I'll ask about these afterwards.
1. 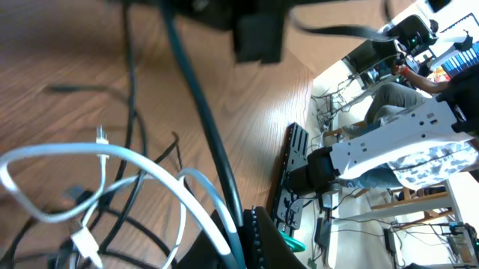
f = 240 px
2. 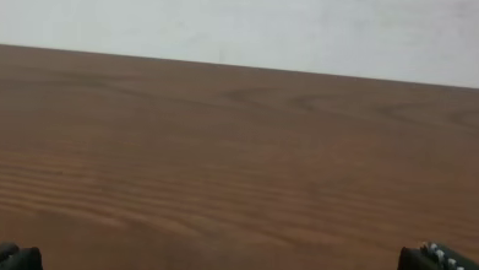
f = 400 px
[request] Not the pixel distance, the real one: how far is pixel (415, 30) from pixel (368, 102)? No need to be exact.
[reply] 133mm.
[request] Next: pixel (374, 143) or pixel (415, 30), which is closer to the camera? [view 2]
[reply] Pixel (374, 143).
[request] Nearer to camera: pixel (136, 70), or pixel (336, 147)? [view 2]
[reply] Pixel (336, 147).
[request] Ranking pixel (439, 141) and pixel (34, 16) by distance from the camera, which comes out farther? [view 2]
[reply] Pixel (34, 16).
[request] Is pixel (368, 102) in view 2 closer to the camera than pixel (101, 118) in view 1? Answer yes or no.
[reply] No.
